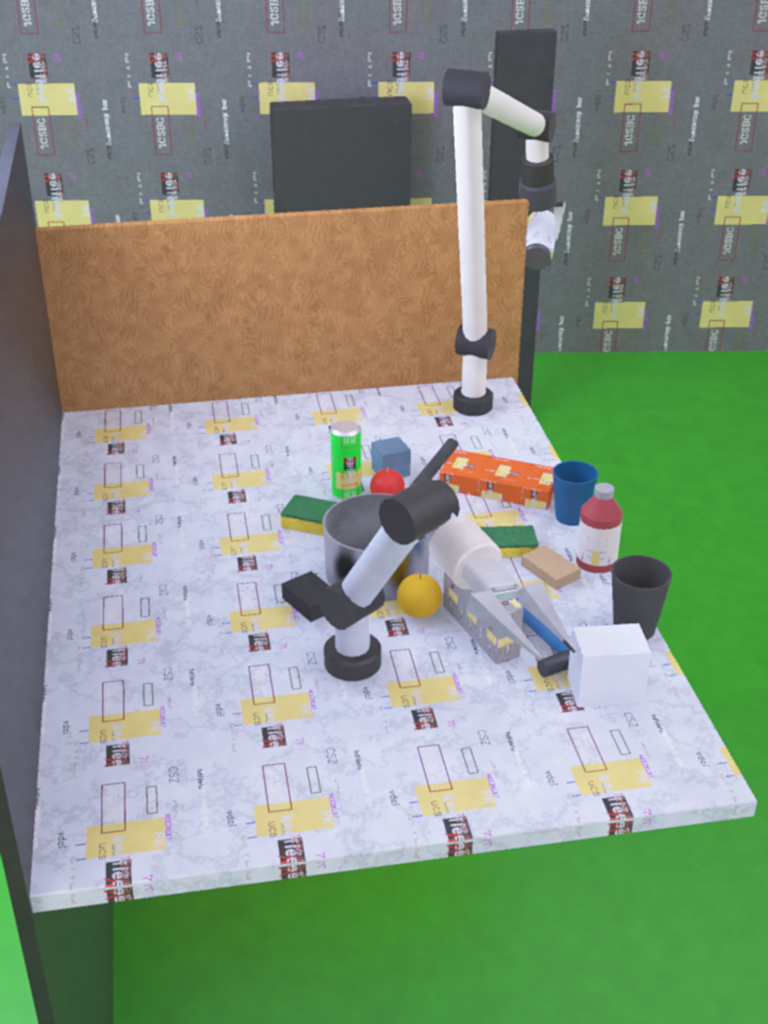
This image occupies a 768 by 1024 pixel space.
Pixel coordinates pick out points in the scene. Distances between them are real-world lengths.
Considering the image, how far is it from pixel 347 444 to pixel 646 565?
21.99 inches

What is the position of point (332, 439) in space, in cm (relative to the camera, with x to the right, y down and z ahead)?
(-8.8, -12.3, 221.0)

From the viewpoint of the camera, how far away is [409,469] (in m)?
2.33

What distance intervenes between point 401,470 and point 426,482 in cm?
67.9

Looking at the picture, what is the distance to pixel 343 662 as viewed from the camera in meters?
1.84

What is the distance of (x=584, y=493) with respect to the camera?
215.6 cm

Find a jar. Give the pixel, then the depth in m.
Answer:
[539,240], 2.766 m

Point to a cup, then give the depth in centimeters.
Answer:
(639, 591), 186.9 centimeters

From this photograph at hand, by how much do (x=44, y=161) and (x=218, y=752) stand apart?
3.21 metres

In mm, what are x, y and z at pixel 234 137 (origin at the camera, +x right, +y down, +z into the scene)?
(-504, -1264, 4382)

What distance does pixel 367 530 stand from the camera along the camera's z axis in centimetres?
213.6

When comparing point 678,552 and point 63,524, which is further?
point 678,552

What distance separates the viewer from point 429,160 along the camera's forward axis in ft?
14.57

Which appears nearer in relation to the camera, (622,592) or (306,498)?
(622,592)

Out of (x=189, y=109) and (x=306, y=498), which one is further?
(x=189, y=109)

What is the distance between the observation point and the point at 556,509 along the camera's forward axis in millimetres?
2200

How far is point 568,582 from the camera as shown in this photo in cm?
205.2

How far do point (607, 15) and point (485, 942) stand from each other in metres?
3.00

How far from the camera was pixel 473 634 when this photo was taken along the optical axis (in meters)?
1.93
